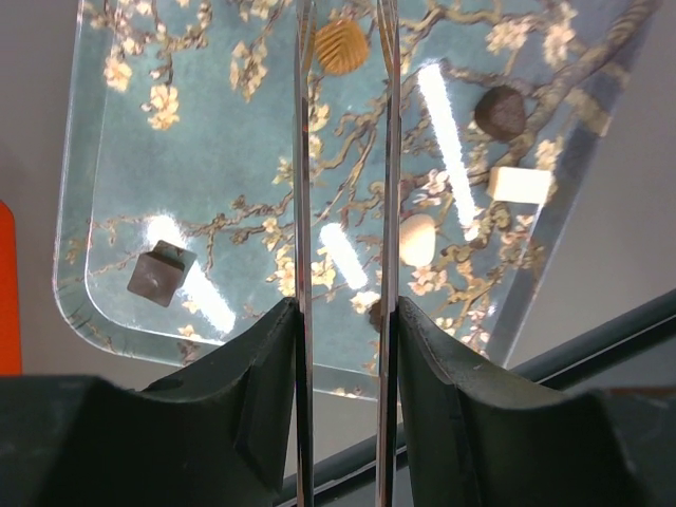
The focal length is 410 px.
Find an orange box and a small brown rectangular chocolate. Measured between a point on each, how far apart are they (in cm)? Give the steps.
Orange box: at (11, 335), depth ≈ 26.4 cm
Small brown rectangular chocolate: at (155, 279), depth ≈ 24.9 cm
Difference across the image ≈ 10.8 cm
Depth difference = 26.4 − 24.9 = 1.5 cm
Distance = √(difference across the image² + depth difference²) = √(10.8² + 1.5²) = 10.9 cm
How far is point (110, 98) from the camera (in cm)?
23.5
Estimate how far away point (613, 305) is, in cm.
31.7
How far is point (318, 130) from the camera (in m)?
0.25
